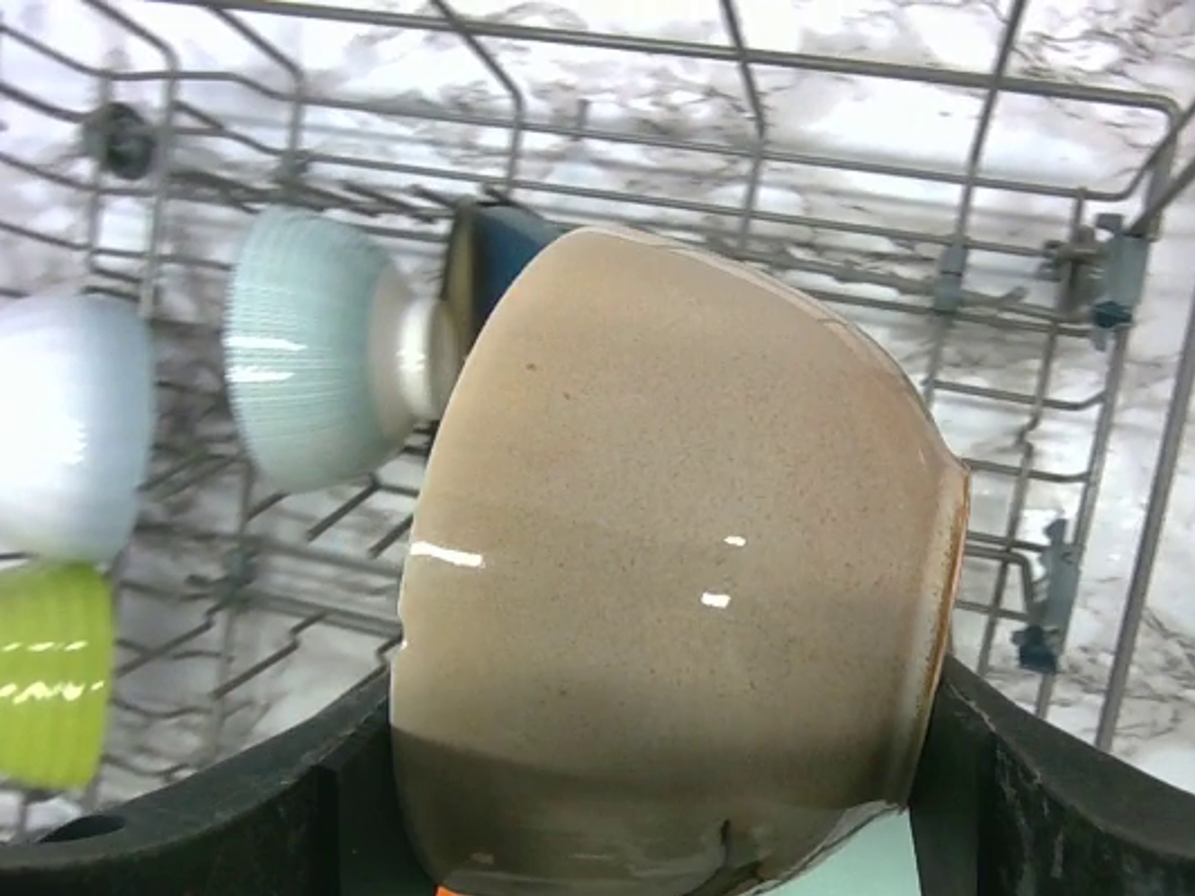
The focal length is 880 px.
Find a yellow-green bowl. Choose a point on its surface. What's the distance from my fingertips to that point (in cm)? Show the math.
Where the fingertips would meet: pixel (691, 661), depth ≈ 14.9 cm
Yellow-green bowl: pixel (57, 623), depth ≈ 36.3 cm
Ahead = object depth - fingertip depth = 36.3 - 14.9 = 21.4 cm
Right of the fingertips ≈ -27.4 cm
Down from the fingertips ≈ 1.3 cm
Distance = √(ahead² + right² + down²) = √(21.4² + (-27.4)² + 1.3²) = 34.8 cm
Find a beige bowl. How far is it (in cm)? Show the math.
Pixel: (681, 567)
Opposite edges: (411, 536), (944, 642)
Span in the image = √((944 - 411)² + (642 - 536)²) = 543 px
Actual span ≈ 6.7 cm
Depth = focal length × actual span / span in the image = 880 × 6.7 / 543 = 10.9 cm
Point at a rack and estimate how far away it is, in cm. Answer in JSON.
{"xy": [171, 117], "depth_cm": 45.8}
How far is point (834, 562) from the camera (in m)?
0.108
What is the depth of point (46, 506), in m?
0.342
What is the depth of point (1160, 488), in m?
0.248
